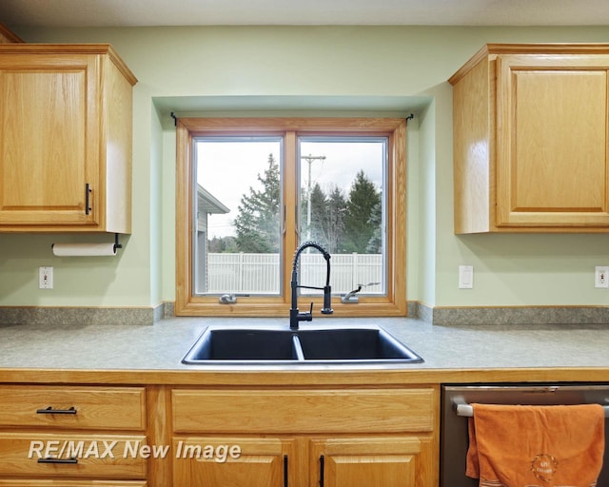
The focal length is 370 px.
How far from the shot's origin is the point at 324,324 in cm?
192

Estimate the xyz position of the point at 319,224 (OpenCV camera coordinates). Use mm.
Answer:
(86, -108, 2158)

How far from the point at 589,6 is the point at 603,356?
5.32 feet

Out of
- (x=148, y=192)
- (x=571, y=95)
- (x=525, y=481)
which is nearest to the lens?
(x=525, y=481)

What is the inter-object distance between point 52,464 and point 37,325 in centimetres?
84

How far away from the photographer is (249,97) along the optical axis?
1.90 metres

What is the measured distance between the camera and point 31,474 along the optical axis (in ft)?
4.14

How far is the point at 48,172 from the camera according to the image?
1584 millimetres

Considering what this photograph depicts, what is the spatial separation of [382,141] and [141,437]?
1.84 metres

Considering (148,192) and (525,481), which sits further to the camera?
(148,192)

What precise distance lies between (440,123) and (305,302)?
1194 mm

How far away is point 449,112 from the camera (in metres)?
1.89

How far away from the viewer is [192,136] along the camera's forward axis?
6.97ft

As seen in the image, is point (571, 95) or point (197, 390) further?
point (571, 95)

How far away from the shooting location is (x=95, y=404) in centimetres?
125

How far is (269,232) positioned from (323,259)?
35 centimetres

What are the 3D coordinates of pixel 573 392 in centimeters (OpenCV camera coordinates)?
(91, 50, 125)

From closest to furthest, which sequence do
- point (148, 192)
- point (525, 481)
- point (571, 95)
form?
point (525, 481) < point (571, 95) < point (148, 192)

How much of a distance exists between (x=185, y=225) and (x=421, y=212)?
132cm

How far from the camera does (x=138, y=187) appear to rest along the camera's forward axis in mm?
1884

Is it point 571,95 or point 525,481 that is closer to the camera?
point 525,481

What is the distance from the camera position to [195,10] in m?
1.78

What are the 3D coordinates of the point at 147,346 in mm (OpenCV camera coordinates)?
(-633, 417, 1497)
